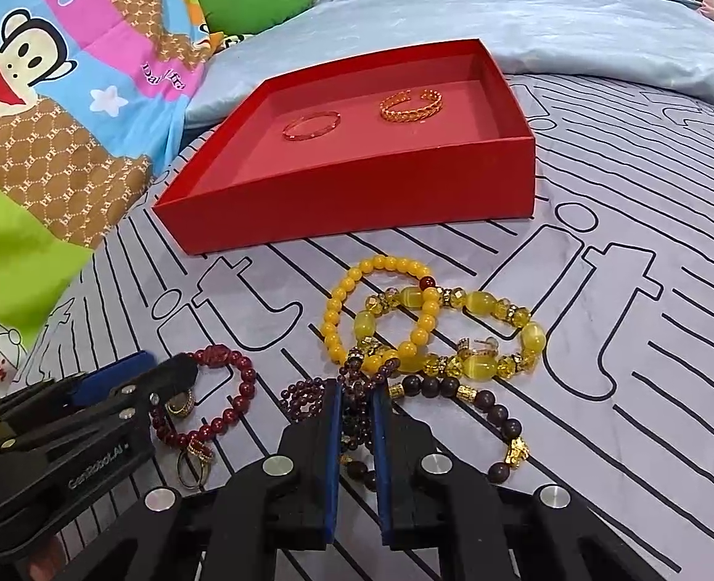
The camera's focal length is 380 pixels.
Question: If I drew a straight line from point <263, 506> to point <420, 325>, how long would it be?
a. 109 mm
b. 52 mm
Answer: a

Question: is point <239, 383> closer than 400 mm to the camera
a. Yes
b. No
Answer: a

Question: the depth at point <84, 94>?
a. 749 mm
b. 386 mm
Answer: b

Question: How far apart are point <84, 94> and point <438, 23> in real space, point to point?
a. 512 mm
b. 287 mm
Answer: a

